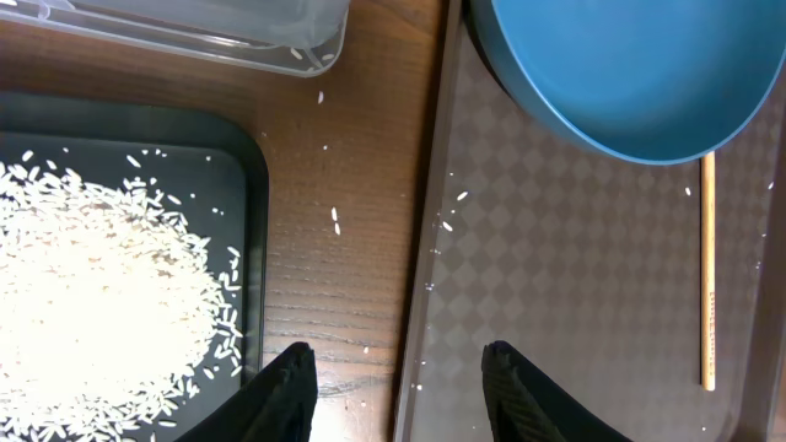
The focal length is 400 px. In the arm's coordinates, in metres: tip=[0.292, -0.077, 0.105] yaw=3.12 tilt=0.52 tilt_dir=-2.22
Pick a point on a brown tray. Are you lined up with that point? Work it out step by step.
Brown tray: pixel (560, 264)
Spot straight below the gripper: (320, 277)
Offset right in the picture ≈ 0.146 m
Offset up in the picture ≈ 0.002 m
Picture right, in the arm's axes = (cos(yaw), sin(yaw)) = (cos(3.12), sin(3.12)) = (-1.000, 0.022)
Picture up, in the arm's axes = (-sin(yaw), cos(yaw)) = (-0.022, -1.000)
Move = offset right × picture right + offset up × picture up = 0.146 × (-1.000, 0.022) + 0.002 × (-0.022, -1.000) = (-0.146, 0.001) m
New position = tip + move = (0.292, -0.077) + (-0.146, 0.001) = (0.146, -0.076) m
Distance to move = √((-0.146)² + 0.001²) = 0.146 m
Lined up (within 0.02 m)? 0.146 ≥ 0.02, so no
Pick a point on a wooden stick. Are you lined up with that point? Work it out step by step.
Wooden stick: pixel (705, 182)
Spot straight below the gripper: (320, 277)
Offset right in the picture ≈ 0.264 m
Offset up in the picture ≈ 0.057 m
Picture right, in the arm's axes = (cos(yaw), sin(yaw)) = (cos(3.12), sin(3.12)) = (-1.000, 0.022)
Picture up, in the arm's axes = (-sin(yaw), cos(yaw)) = (-0.022, -1.000)
Move = offset right × picture right + offset up × picture up = 0.264 × (-1.000, 0.022) + 0.057 × (-0.022, -1.000) = (-0.265, -0.051) m
New position = tip + move = (0.292, -0.077) + (-0.265, -0.051) = (0.027, -0.128) m
Distance to move = √((-0.265)² + (-0.051)²) = 0.270 m
Lined up (within 0.02 m)? 0.270 ≥ 0.02, so no
